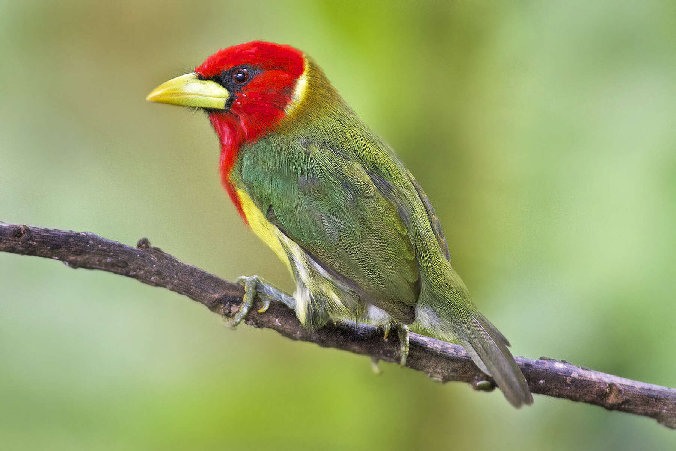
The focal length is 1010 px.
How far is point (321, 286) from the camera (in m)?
0.282
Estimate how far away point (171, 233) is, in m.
0.340
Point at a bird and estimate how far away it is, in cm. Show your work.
Position in the image: (333, 205)
Edges: (206, 59), (514, 406)
Size in pixels = sqrt((514 - 206)^2 + (406 - 59)^2) = 464 px
Actual size: about 12.9 cm
Distance = focal length * actual size / size in pixels = 1010 * 12.9 / 464 = 28.1 cm
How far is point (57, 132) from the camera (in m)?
0.348
